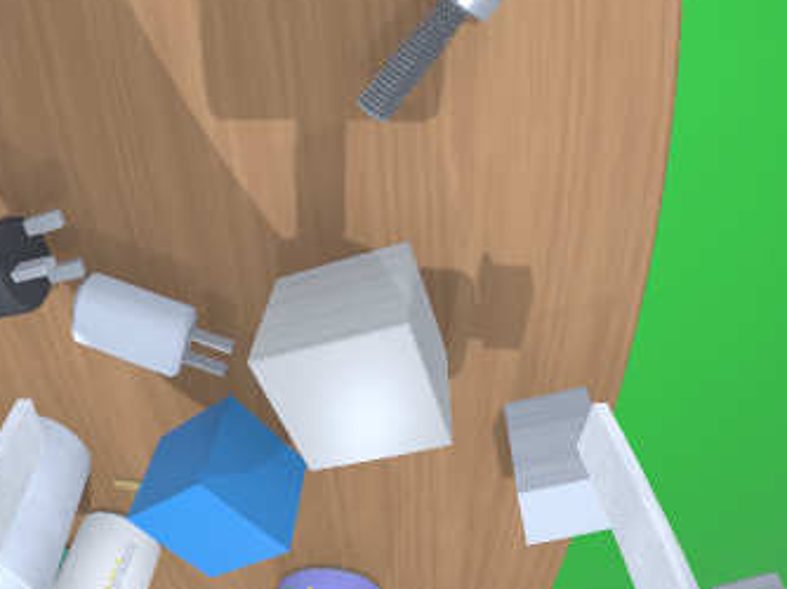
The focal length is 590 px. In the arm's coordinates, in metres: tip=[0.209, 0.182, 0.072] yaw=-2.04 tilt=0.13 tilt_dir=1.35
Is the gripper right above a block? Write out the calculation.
Block: pixel (354, 361)
Where the gripper would land: (355, 196)
Gap right in the picture ~ 0.005 m
Gap up in the picture ~ -0.031 m
Picture right, in the arm's axes = (cos(yaw), sin(yaw)) = (cos(-2.04), sin(-2.04)) = (-0.452, -0.892)
Picture up, in the arm's axes = (-sin(yaw), cos(yaw)) = (0.892, -0.452)
Move = gap right * picture right + gap up * picture up = 0.005 * (-0.452, -0.892) + (-0.031) * (0.892, -0.452) = (-0.030, 0.010) m
Goal = tip + move = (0.209, 0.182) + (-0.030, 0.010) = (0.179, 0.192) m
Length of the move = sqrt((-0.030)**2 + 0.010**2) = 0.032 m
Lined up (within 0.02 m)? 0.032 >= 0.02, so no
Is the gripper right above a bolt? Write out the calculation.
Bolt: pixel (430, 38)
Where the gripper would land: (355, 196)
Gap right in the picture ~ 0.020 m
Gap up in the picture ~ 0.057 m
Picture right, in the arm's axes = (cos(yaw), sin(yaw)) = (cos(-2.04), sin(-2.04)) = (-0.452, -0.892)
Picture up, in the arm's axes = (-sin(yaw), cos(yaw)) = (0.892, -0.452)
Move = gap right * picture right + gap up * picture up = 0.020 * (-0.452, -0.892) + 0.057 * (0.892, -0.452) = (0.042, -0.044) m
Goal = tip + move = (0.209, 0.182) + (0.042, -0.044) = (0.251, 0.138) m
Length of the move = sqrt(0.042**2 + (-0.044)**2) = 0.061 m
Lined up (within 0.02 m)? 0.061 >= 0.02, so no
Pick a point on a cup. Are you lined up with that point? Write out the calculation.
Cup: pixel (29, 531)
Where the gripper would land: (355, 196)
Gap right in the picture ~ -0.136 m
Gap up in the picture ~ -0.136 m
Picture right, in the arm's axes = (cos(yaw), sin(yaw)) = (cos(-2.04), sin(-2.04)) = (-0.452, -0.892)
Picture up, in the arm's axes = (-sin(yaw), cos(yaw)) = (0.892, -0.452)
Move = gap right * picture right + gap up * picture up = -0.136 * (-0.452, -0.892) + (-0.136) * (0.892, -0.452) = (-0.060, 0.183) m
Goal = tip + move = (0.209, 0.182) + (-0.060, 0.183) = (0.149, 0.365) m
Length of the move = sqrt((-0.060)**2 + 0.183**2) = 0.193 m
Lined up (within 0.02 m)? 0.193 >= 0.02, so no
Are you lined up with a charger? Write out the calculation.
Charger: pixel (142, 326)
Where the gripper would land: (355, 196)
Gap right in the picture ~ -0.077 m
Gap up in the picture ~ -0.048 m
Picture right, in the arm's axes = (cos(yaw), sin(yaw)) = (cos(-2.04), sin(-2.04)) = (-0.452, -0.892)
Picture up, in the arm's axes = (-sin(yaw), cos(yaw)) = (0.892, -0.452)
Move = gap right * picture right + gap up * picture up = -0.077 * (-0.452, -0.892) + (-0.048) * (0.892, -0.452) = (-0.008, 0.090) m
Goal = tip + move = (0.209, 0.182) + (-0.008, 0.090) = (0.201, 0.272) m
Length of the move = sqrt((-0.008)**2 + 0.090**2) = 0.090 m
Lined up (within 0.02 m)? 0.090 >= 0.02, so no
